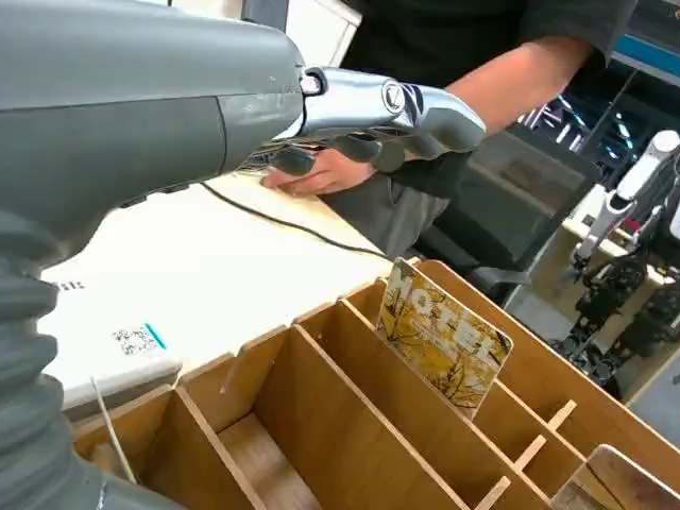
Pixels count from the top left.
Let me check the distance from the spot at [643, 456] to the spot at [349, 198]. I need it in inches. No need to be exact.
Approximately 23in.
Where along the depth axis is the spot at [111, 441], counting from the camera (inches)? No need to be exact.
Approximately 6in.
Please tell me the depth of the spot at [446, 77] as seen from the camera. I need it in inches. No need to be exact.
Approximately 24in.
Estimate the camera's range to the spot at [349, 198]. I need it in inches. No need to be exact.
Approximately 29in.
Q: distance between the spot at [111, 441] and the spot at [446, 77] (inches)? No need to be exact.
Approximately 23in.
